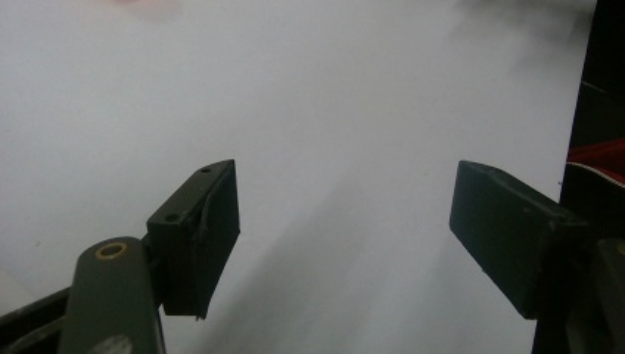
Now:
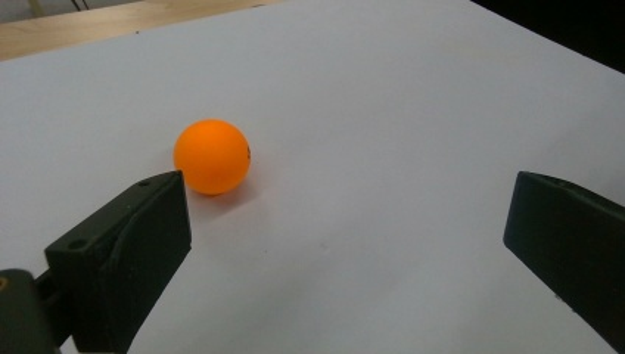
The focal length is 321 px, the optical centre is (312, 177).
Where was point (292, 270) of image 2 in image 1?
[205, 24]
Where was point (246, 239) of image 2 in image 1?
[166, 13]
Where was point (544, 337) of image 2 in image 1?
[380, 38]
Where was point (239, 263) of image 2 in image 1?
[164, 24]
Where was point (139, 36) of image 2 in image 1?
out of view
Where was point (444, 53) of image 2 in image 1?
out of view
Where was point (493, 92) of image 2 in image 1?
out of view
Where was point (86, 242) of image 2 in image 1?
on the gripper
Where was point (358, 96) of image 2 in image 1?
out of view
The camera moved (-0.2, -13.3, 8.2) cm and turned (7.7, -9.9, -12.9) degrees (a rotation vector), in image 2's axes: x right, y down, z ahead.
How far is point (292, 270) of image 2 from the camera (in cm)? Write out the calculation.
Match in image 1: (205, 24)
Lens distortion: small
Corrected for the turn = (205, 24) rotated by (-7.7, 9.9, 12.9) degrees = (296, 66)
Parallax in y = 66 - 270 = -204 px
Pixels from centre = 66 - 177 = -111 px
Depth = (focal length * move down - pixels from centre * move ahead) / parallax = (321 * (-13.3) - (-111) * 8.2) / (-204) = (-4269.3 - (-910.2)) / (-204) = -3359.1 / (-204) = 16.5 cm
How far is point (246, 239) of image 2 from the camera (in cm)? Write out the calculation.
Match in image 1: (166, 13)
Lens distortion: small
Corrected for the turn = (166, 13) rotated by (-7.7, 9.9, 12.9) degrees = (265, 51)
Parallax in y = 51 - 239 = -188 px
Pixels from centre = 51 - 177 = -126 px
Depth = (focal length * move down - pixels from centre * move ahead) / parallax = (321 * (-13.3) - (-126) * 8.2) / (-188) = (-4269.3 - (-1033.2)) / (-188) = -3236.1 / (-188) = 17.2 cm
